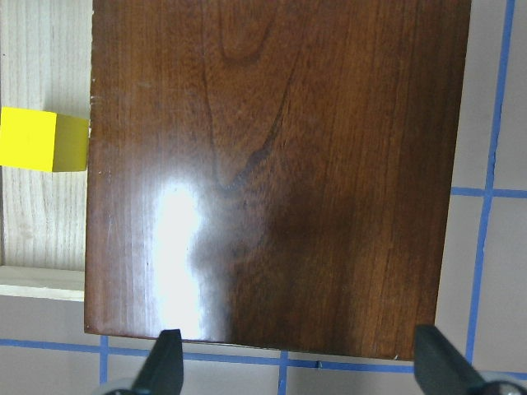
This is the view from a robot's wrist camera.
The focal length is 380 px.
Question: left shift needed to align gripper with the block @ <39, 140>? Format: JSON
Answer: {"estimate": true}

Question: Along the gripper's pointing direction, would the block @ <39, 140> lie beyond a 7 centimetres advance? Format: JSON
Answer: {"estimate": true}

